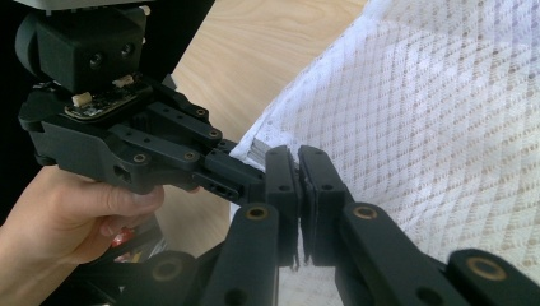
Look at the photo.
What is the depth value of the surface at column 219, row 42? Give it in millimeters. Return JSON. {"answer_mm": 326}
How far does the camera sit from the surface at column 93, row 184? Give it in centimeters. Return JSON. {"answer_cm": 14.0}
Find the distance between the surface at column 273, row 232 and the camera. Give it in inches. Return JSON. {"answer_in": 2.5}
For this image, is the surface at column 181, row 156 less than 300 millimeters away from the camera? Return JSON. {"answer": true}
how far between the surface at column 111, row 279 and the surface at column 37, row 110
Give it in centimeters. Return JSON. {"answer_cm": 151.9}
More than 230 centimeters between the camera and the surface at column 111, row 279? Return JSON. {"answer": false}
